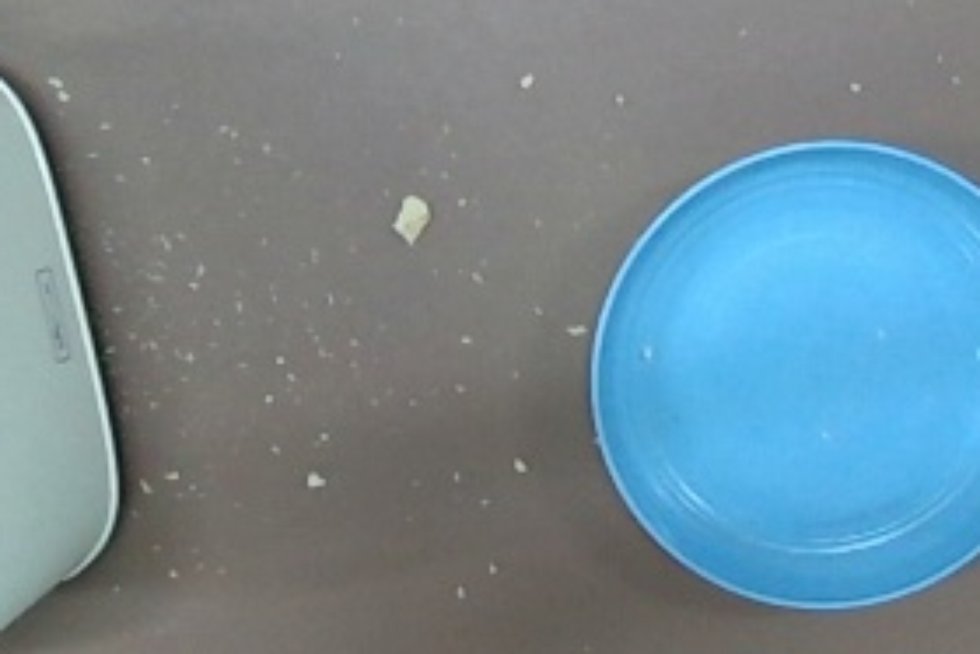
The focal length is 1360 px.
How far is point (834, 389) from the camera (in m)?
0.583
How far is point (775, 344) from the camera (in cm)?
57.9
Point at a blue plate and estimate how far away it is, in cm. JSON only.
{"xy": [831, 354], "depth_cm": 58.1}
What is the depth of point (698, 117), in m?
0.570
